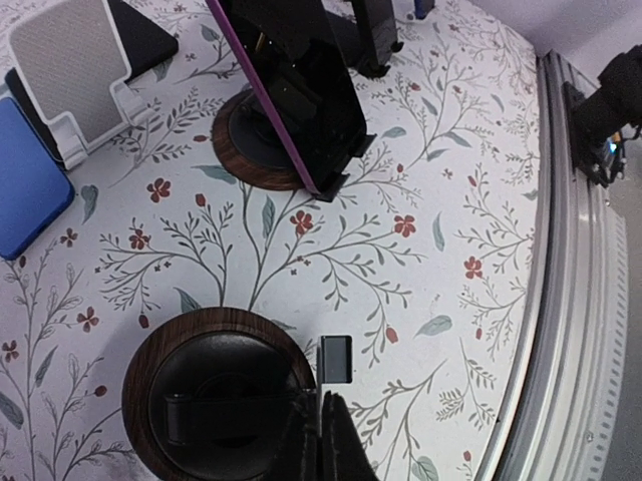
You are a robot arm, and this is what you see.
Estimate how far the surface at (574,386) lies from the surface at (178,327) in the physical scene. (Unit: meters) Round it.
Around 0.31 meters
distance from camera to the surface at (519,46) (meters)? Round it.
Around 0.42 meters
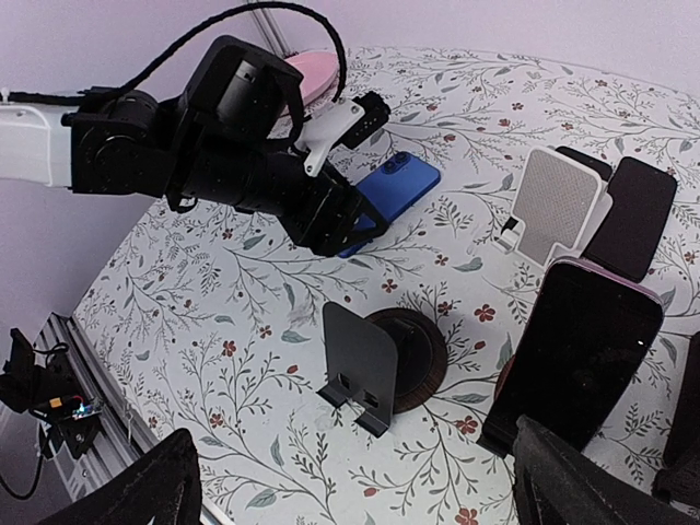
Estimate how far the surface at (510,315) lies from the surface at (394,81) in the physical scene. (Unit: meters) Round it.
Around 0.42 meters
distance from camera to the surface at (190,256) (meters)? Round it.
Around 0.47 meters
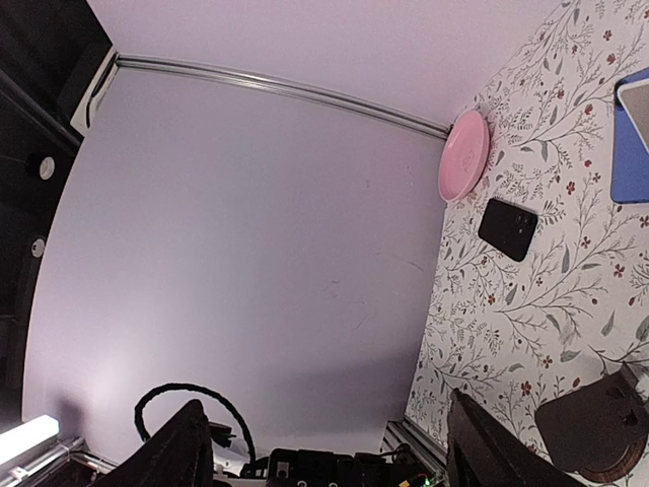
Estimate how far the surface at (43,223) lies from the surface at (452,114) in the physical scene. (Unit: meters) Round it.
Around 2.75 meters
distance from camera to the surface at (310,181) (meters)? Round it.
Around 0.80 meters
